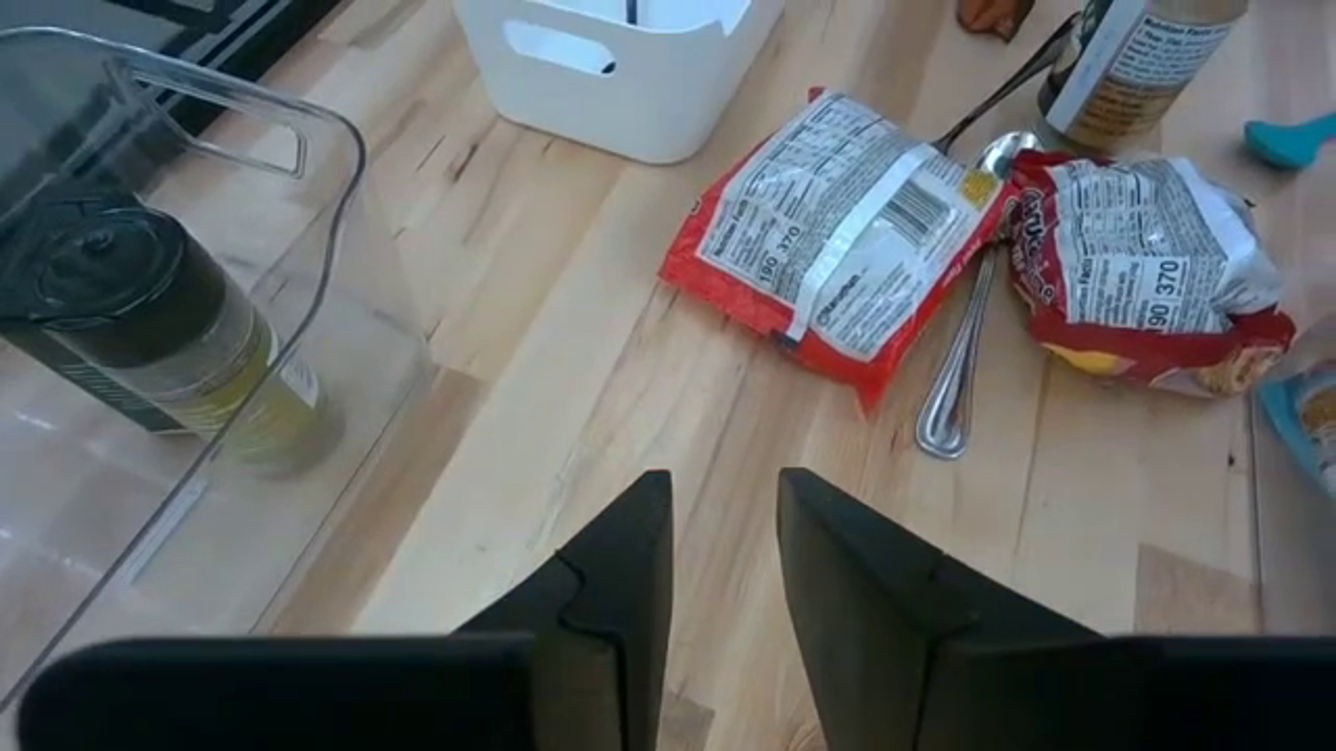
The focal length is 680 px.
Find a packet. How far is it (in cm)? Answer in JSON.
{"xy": [827, 240], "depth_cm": 27.4}
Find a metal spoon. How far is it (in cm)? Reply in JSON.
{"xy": [944, 418], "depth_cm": 28.2}
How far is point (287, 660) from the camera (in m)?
0.04
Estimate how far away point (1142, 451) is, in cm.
27.6
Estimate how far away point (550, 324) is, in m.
0.31
